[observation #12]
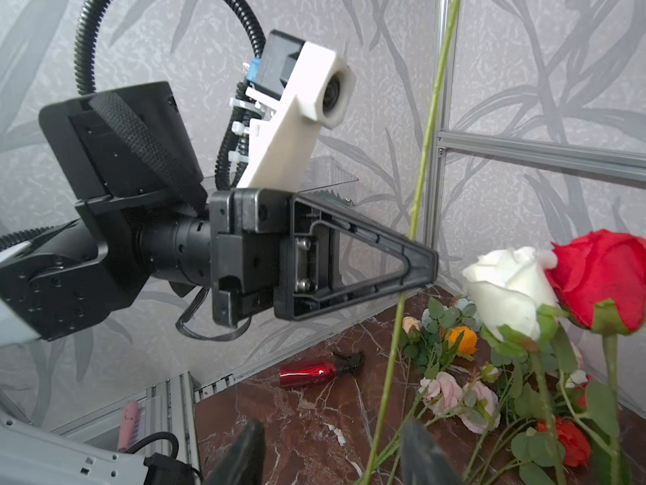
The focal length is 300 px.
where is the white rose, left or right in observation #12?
right
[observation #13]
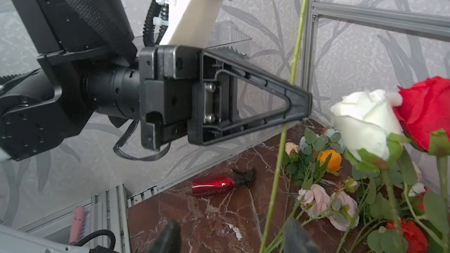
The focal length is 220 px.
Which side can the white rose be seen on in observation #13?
right
